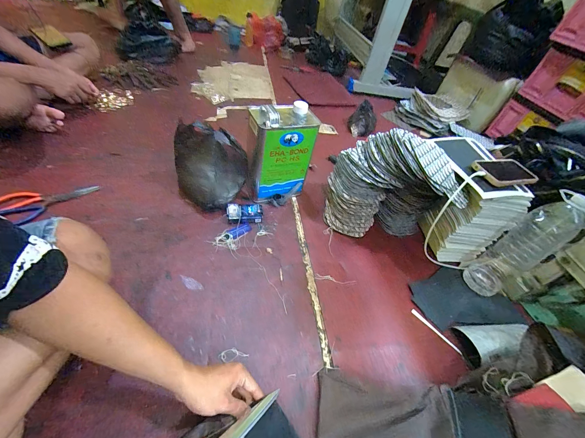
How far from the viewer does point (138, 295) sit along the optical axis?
1.823 feet

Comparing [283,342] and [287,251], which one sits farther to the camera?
[287,251]

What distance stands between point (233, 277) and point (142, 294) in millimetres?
191

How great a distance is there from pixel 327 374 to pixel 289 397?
0.08 m

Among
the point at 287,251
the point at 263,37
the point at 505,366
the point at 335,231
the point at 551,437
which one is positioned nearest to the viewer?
the point at 551,437

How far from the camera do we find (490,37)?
4.701 feet

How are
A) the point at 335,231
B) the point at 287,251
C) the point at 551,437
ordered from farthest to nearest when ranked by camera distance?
the point at 335,231
the point at 287,251
the point at 551,437

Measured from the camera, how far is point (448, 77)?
5.086 ft

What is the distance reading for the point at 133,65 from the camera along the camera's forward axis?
1.33 m

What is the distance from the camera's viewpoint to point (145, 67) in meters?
1.32

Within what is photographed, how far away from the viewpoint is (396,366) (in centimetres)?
55.2

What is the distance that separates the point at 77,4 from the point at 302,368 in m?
2.61

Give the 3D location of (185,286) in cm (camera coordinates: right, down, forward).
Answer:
(-23.8, 15.1, 58.6)

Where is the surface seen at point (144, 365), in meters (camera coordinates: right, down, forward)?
(-0.198, 0.196, 0.353)

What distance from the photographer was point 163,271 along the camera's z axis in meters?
0.60

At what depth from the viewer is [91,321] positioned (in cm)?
31.6

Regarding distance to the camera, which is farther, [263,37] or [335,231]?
[263,37]

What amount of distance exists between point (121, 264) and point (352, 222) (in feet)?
1.94

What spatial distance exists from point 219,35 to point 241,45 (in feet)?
0.91

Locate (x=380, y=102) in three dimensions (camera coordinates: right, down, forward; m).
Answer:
(0.511, -0.679, 1.525)

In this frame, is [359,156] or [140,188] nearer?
[359,156]

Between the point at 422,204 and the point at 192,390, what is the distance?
2.226 feet

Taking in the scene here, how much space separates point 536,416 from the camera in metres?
0.42
